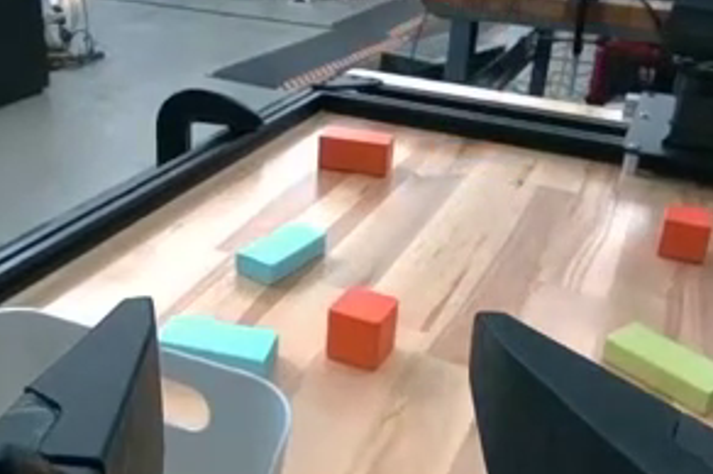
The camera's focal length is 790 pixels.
**Question:** Told to pick the object farther left in the photo, which should the robot choose: the lime green block seen at 675,370 or the teal block seen at 289,247? Answer in JSON.
**Answer:** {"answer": "the teal block"}

**Question:** Scanning the photo from left to right, which object comes up first: the lime green block seen at 675,370 or the red block seen at 360,321? Answer in JSON.
**Answer:** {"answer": "the red block"}

